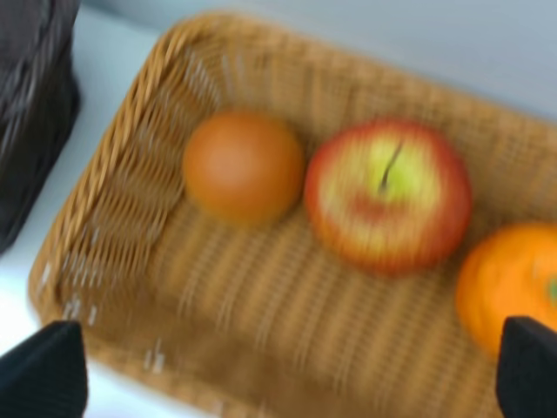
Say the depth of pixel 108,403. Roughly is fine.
32 cm.
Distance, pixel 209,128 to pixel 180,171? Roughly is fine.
4 cm.
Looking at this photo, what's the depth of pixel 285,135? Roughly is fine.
29 cm.
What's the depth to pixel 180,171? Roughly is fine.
31 cm.
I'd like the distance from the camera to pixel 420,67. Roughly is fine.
28 cm.
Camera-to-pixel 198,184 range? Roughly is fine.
28 cm.
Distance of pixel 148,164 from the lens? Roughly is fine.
29 cm.
